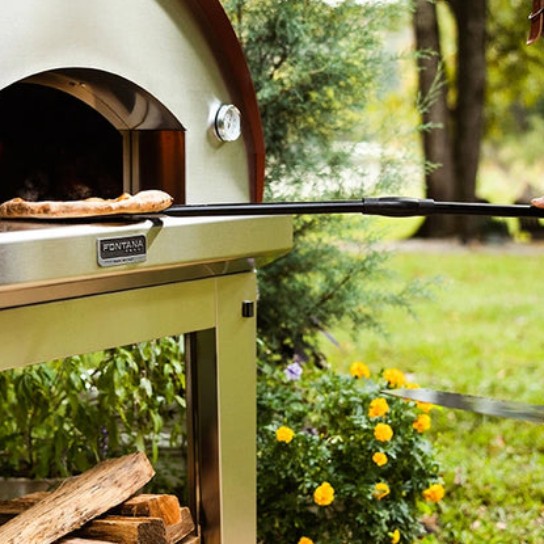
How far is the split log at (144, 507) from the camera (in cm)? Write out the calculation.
Edges: (119, 506), (180, 518)
Real size ≈ 13.8 cm
Size in the image = √((180 − 119)² + (518 − 506)²) = 62 px
Focal length ≈ 1270 px
Distance = focal length × real size ÷ size in the image = 1270 × 13.8 ÷ 62 = 282.7 cm
